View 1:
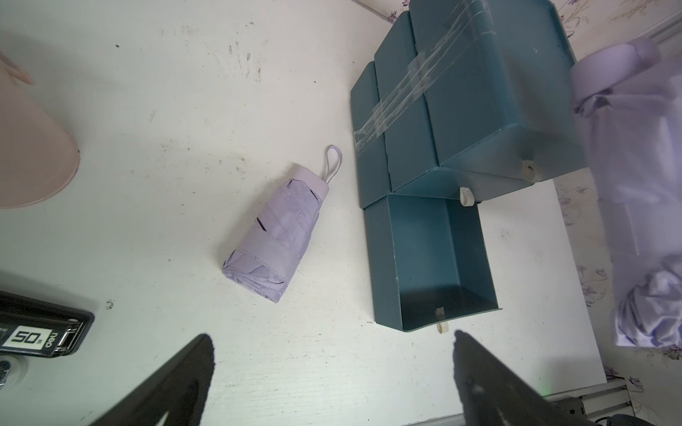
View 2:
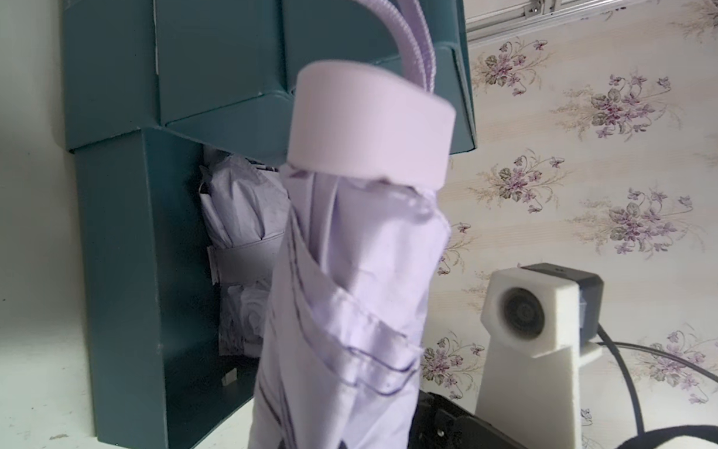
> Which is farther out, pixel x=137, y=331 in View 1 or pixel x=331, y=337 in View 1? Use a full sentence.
From the camera's viewpoint, the farther of pixel x=137, y=331 in View 1 and pixel x=331, y=337 in View 1 is pixel x=331, y=337 in View 1.
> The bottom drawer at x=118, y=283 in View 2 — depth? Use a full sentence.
In camera coordinates, the bottom drawer at x=118, y=283 in View 2 has a depth of 8.3 inches.
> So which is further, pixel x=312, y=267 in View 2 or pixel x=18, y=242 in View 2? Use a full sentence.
Between pixel x=18, y=242 in View 2 and pixel x=312, y=267 in View 2, the one that lies farther from the camera is pixel x=18, y=242 in View 2.
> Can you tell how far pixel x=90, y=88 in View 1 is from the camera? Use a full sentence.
Along the camera's viewing axis, pixel x=90, y=88 in View 1 is 10.6 inches out.
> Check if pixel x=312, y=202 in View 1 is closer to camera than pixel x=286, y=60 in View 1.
yep
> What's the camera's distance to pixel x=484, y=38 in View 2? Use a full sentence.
Pixel x=484, y=38 in View 2 sits 36.3 inches from the camera.
